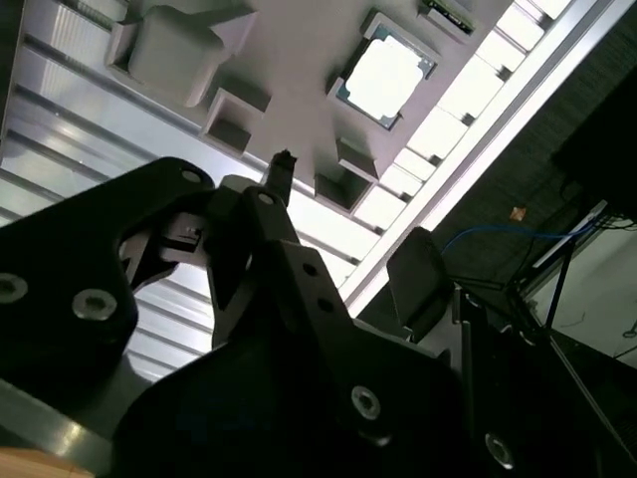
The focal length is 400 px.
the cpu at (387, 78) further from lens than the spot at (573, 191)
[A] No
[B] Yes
[A] No
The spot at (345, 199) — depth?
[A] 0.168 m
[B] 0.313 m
[B] 0.313 m
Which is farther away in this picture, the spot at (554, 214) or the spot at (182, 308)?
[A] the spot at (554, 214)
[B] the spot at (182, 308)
[A] the spot at (554, 214)
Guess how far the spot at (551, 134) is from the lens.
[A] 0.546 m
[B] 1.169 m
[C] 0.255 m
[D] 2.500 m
[B] 1.169 m
